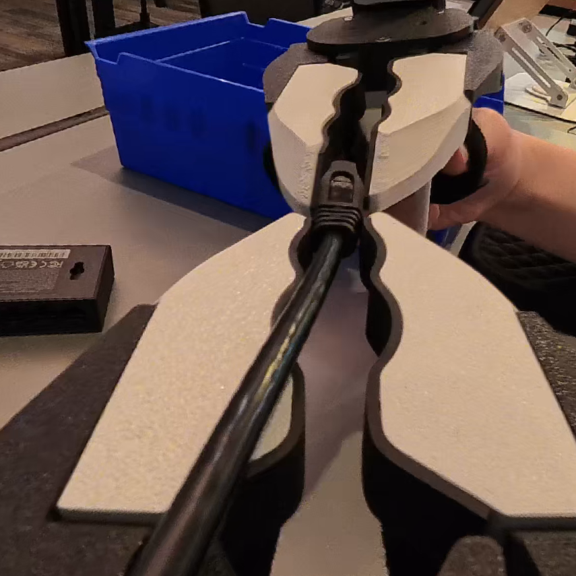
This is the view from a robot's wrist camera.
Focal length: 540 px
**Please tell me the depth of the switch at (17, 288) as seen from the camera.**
It's 0.305 m away.

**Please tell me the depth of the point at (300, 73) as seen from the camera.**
It's 0.208 m away.

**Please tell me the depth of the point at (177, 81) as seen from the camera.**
It's 0.388 m away.

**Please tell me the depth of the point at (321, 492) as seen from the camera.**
It's 0.243 m away.

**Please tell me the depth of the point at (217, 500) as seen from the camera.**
It's 0.067 m away.

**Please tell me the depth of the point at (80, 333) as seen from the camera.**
It's 0.314 m away.

